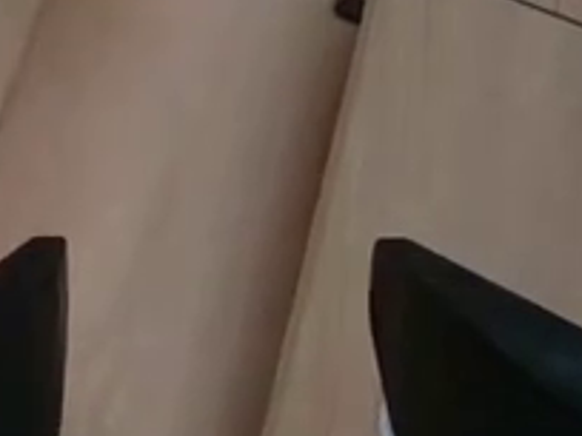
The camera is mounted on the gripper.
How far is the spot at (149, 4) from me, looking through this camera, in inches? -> Roughly 14.2 in from the viewpoint.
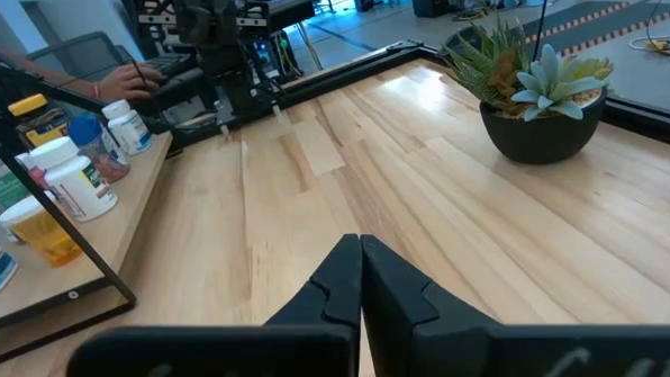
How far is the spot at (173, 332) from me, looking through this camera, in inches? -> Roughly 1.4 in from the viewpoint.
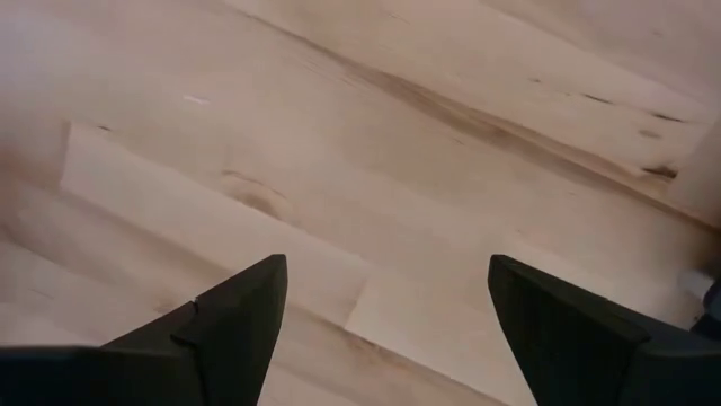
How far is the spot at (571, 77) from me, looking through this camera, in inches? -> Roughly 6.7 in from the viewpoint.
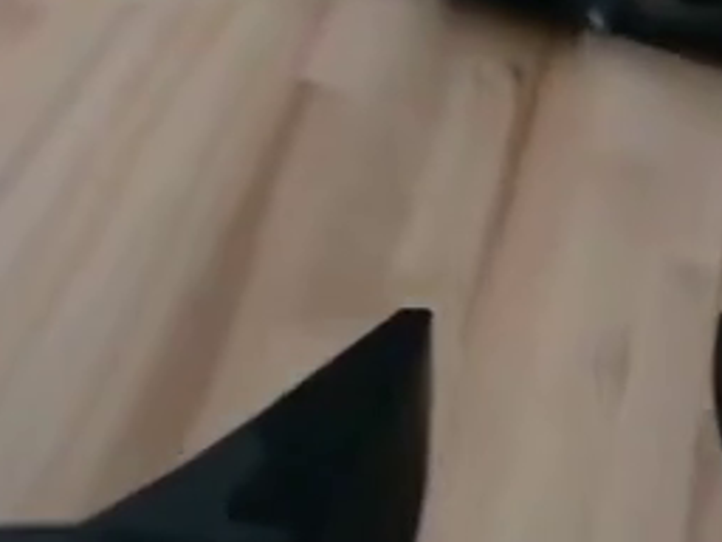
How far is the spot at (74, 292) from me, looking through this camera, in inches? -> Roughly 19.5 in from the viewpoint.
